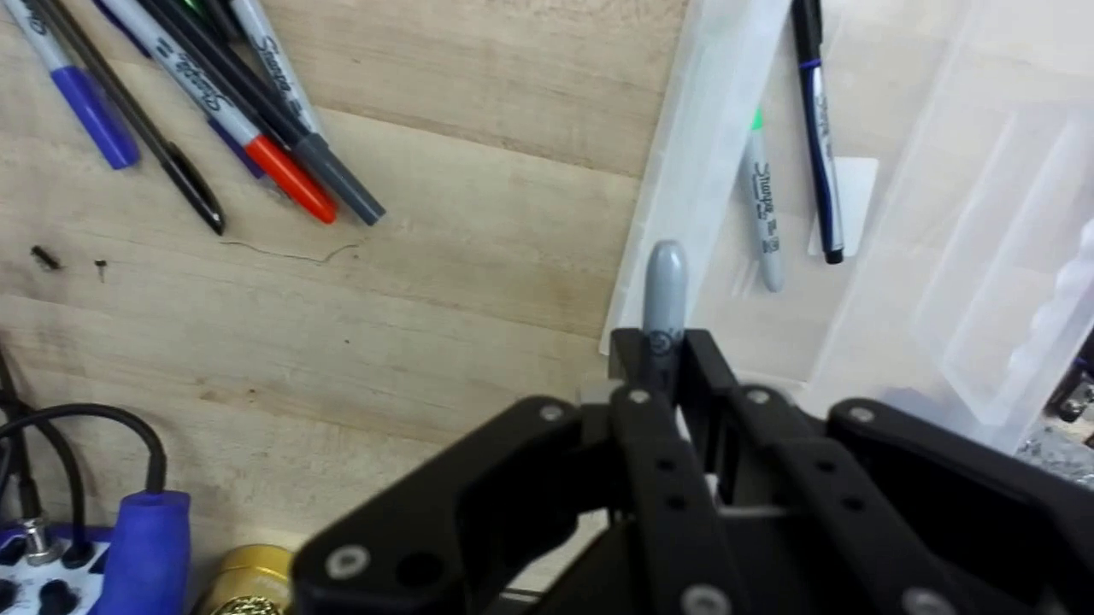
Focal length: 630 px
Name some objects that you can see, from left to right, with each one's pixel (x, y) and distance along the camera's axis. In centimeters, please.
blue capped marker: [108, 131], 29.8 cm
blue soldering iron handle: [148, 564], 32.4 cm
black pen: [221, 65], 27.9 cm
red capped marker: [288, 176], 29.8 cm
black pen: [833, 239], 31.2 cm
white paper piece: [855, 177], 31.0 cm

